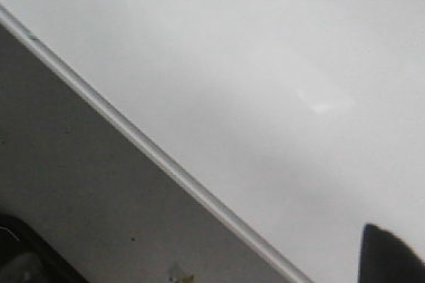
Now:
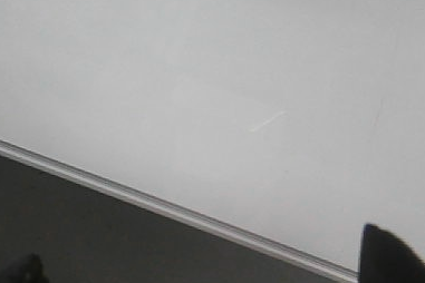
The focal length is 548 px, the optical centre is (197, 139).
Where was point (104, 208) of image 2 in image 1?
hidden
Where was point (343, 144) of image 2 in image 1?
out of view
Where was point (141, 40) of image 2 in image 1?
[252, 23]
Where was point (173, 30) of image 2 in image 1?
[294, 27]
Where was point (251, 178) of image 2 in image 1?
[312, 208]
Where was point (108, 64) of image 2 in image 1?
[206, 32]
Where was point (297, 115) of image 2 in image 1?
[395, 171]
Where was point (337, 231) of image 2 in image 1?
out of view
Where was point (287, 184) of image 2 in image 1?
[349, 230]
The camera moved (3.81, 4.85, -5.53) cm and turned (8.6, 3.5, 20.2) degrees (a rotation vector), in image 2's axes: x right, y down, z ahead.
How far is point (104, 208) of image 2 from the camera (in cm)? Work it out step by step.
Same point in image 1: hidden, so can't triangulate
Depth by eye: about 120.3 cm
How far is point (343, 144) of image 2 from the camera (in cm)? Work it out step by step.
Same point in image 1: out of view, so can't triangulate
Depth by eye: about 40.6 cm
